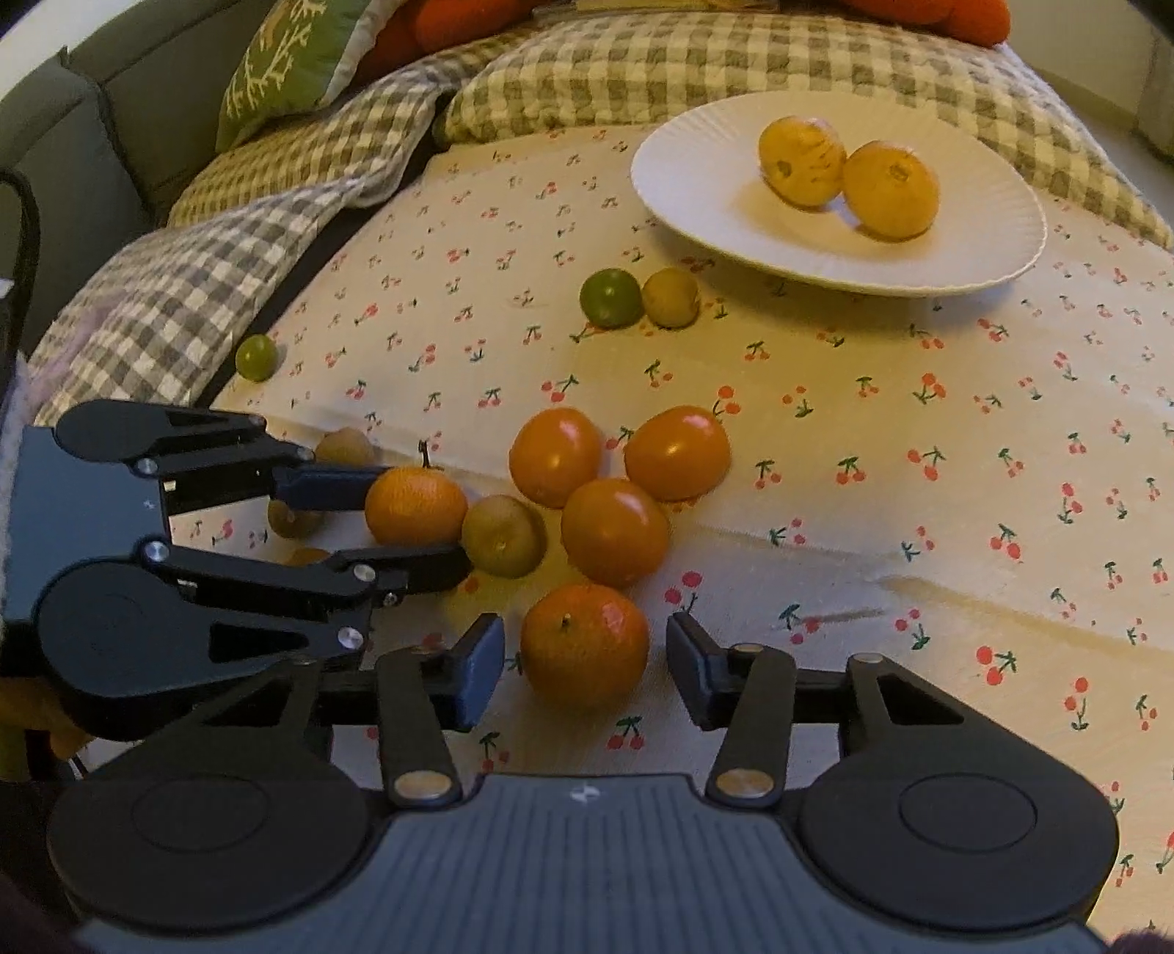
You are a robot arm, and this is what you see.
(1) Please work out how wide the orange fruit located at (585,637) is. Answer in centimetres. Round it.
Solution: Approximately 3 centimetres.
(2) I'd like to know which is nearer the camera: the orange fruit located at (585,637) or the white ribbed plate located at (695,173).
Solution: The orange fruit is nearer the lens.
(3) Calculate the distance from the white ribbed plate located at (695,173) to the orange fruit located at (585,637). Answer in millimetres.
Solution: approx 243 millimetres
